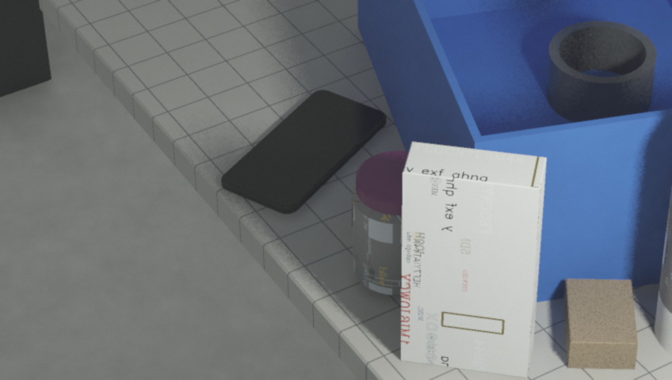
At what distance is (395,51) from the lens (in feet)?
5.477

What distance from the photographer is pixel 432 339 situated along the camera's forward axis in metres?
1.468

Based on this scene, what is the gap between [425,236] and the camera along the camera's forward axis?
1.404 m

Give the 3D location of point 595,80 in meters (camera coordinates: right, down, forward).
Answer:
(0.222, -0.094, 1.676)

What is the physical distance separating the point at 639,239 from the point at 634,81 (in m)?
0.209

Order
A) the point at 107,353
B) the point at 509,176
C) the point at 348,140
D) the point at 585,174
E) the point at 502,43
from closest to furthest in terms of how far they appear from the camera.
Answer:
the point at 509,176, the point at 585,174, the point at 348,140, the point at 502,43, the point at 107,353

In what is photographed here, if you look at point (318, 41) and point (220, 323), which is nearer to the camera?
point (318, 41)

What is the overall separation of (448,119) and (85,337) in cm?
113.4

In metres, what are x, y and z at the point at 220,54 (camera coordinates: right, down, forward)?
(-0.106, -0.125, 1.801)

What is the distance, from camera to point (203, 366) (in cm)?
248.4

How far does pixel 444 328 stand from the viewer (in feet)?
4.785

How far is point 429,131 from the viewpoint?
1.577 metres

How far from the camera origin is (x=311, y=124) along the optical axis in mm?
1704

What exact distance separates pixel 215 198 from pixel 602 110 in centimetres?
34.3

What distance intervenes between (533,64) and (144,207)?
1.059 metres

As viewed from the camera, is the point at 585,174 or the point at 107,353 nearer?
the point at 585,174

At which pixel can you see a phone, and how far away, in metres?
(303, 151), 1.675 metres

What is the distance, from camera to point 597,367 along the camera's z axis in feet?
4.851
